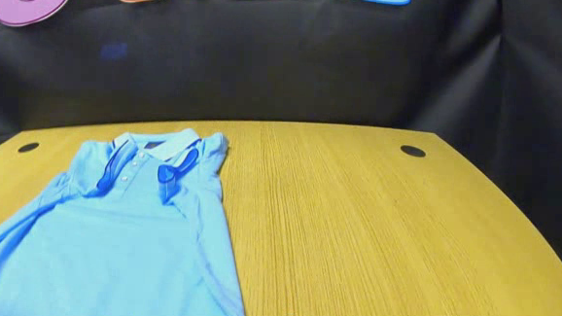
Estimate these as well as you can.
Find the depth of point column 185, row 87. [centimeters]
Around 64.6 cm.
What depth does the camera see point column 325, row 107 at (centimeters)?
Roughly 72.1 cm from the viewpoint.
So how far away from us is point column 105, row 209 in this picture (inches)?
Point column 105, row 209 sits about 13.5 in away.
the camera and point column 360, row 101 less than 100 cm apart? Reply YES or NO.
YES
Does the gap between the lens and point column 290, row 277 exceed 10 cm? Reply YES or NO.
YES
